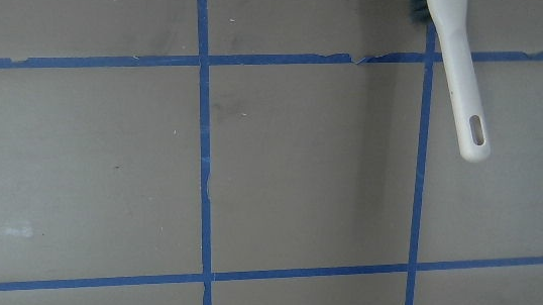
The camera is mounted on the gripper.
Assuming x increases rightward, does the handle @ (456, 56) have a smaller x-coordinate than the image's centre pixel?
Answer: No
If the camera were level and pointing due north, would the handle be toward the east or west?
Answer: East
